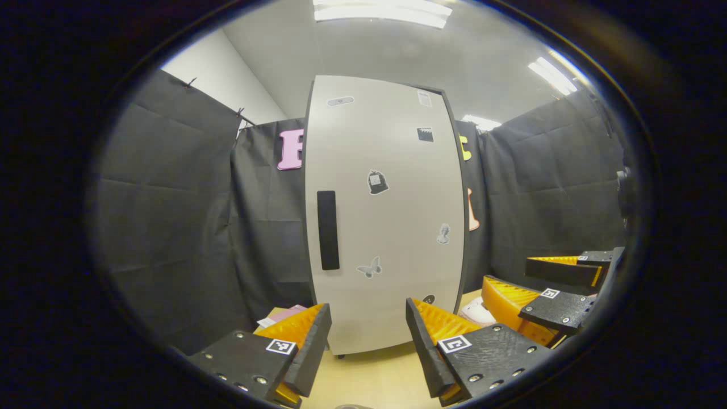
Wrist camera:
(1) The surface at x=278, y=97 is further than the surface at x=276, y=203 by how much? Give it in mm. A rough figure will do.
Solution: 1153
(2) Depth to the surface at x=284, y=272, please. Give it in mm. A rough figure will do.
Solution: 899
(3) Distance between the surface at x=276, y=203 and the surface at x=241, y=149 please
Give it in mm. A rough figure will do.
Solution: 554
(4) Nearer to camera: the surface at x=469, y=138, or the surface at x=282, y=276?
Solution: surface at x=282, y=276
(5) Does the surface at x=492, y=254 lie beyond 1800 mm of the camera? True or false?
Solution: false
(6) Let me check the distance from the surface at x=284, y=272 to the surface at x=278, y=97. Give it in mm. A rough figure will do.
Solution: 2827
